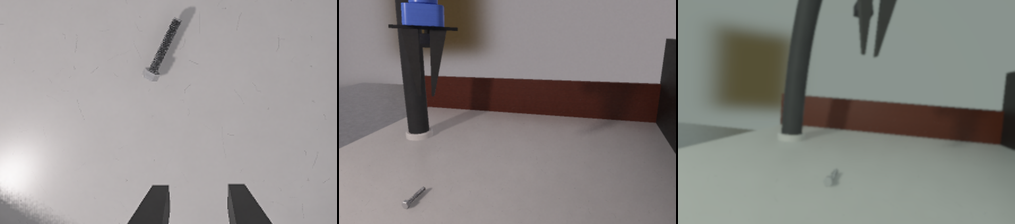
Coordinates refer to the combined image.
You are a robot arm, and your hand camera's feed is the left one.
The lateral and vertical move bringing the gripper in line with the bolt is four centimetres to the left and two centimetres up.
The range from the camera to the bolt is thirty-one centimetres.
